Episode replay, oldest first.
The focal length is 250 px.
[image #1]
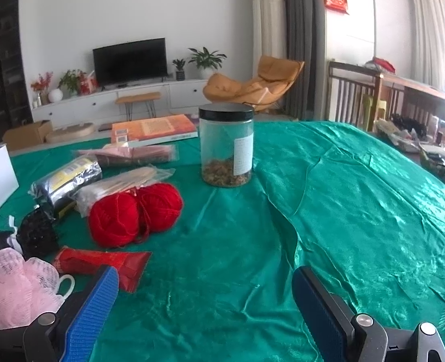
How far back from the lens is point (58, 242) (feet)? Around 0.9 ft.
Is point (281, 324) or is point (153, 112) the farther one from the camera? Point (153, 112).
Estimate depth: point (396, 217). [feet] Around 1.0 ft.
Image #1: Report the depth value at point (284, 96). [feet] Around 8.9 ft.
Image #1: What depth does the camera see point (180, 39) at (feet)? Around 8.5 ft.
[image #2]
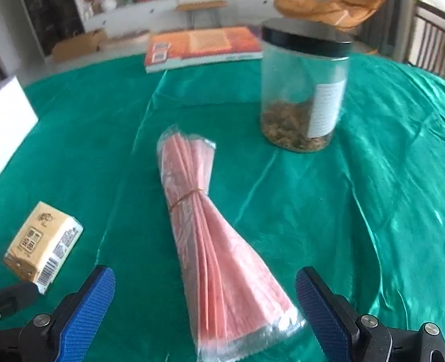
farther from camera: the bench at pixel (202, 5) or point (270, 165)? The bench at pixel (202, 5).
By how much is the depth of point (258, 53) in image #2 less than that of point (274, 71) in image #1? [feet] 6.2 ft.
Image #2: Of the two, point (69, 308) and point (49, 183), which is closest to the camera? Point (69, 308).
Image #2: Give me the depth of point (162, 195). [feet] Around 0.7 ft.
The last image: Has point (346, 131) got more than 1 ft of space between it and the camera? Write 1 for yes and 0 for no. 0
